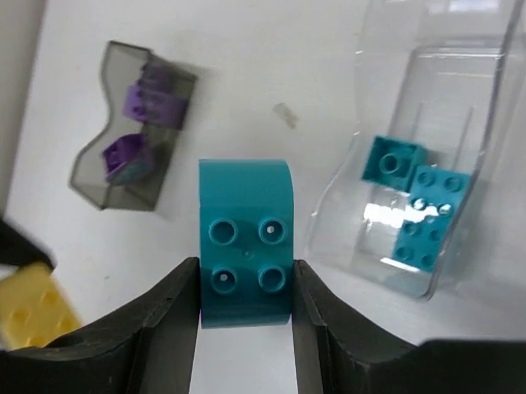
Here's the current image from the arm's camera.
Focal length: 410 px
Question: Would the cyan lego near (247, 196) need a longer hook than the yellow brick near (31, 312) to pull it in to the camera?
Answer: no

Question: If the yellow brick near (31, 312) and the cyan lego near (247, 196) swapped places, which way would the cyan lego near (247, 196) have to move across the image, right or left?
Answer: left

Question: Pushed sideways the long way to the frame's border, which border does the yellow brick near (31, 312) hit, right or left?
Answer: right

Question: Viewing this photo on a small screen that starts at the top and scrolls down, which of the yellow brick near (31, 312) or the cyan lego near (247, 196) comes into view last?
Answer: the yellow brick

